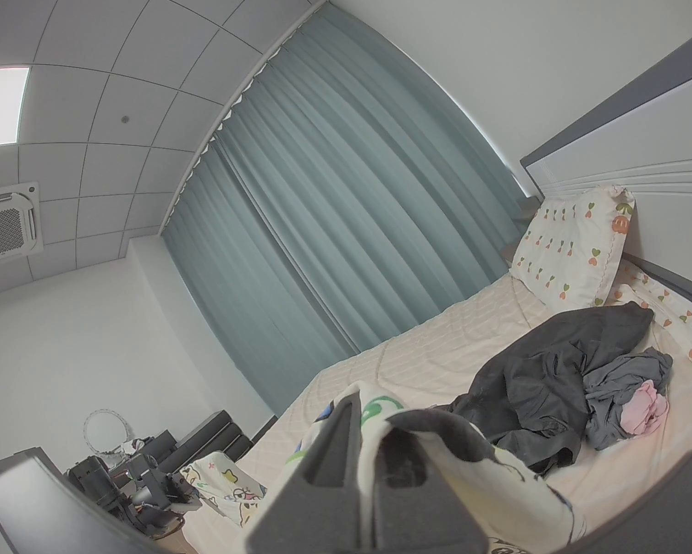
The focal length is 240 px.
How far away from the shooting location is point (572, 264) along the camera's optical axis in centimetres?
49.7

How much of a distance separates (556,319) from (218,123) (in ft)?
9.443

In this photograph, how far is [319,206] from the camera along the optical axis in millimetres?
1788

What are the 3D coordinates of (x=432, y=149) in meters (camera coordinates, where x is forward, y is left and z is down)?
(1.391, -0.568, -0.847)

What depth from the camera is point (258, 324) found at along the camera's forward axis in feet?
7.730

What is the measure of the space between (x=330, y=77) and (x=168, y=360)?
3391 millimetres

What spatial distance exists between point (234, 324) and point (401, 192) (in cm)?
221.2

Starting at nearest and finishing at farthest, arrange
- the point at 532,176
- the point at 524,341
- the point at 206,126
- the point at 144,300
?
1. the point at 524,341
2. the point at 532,176
3. the point at 206,126
4. the point at 144,300

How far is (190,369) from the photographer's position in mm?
2385

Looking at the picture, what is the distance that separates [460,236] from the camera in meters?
1.464

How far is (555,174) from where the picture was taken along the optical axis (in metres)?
0.653

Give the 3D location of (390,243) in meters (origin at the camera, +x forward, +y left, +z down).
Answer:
(1.653, -0.316, -0.237)

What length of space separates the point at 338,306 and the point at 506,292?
50.64 inches

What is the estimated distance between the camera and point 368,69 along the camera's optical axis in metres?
1.370

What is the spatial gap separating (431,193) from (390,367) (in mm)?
1124

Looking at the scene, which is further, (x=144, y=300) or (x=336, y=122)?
(x=144, y=300)

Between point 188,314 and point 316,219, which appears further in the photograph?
point 188,314

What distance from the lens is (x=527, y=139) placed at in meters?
0.726

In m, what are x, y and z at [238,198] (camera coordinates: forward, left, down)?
(2.081, 1.030, -0.741)

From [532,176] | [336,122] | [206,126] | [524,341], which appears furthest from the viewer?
[206,126]

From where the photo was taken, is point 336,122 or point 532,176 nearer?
point 532,176

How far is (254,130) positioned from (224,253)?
1246mm

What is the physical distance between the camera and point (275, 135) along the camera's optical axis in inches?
70.27
